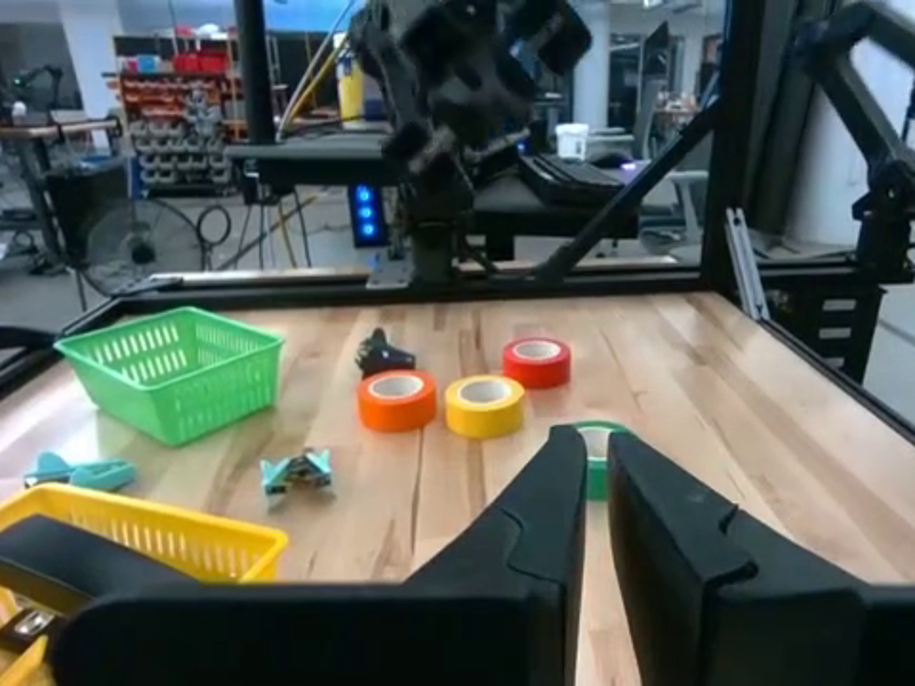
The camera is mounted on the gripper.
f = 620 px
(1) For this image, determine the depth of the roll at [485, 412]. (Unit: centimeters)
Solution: roughly 46.1 cm
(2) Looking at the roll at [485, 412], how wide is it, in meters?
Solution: roughly 0.056 m
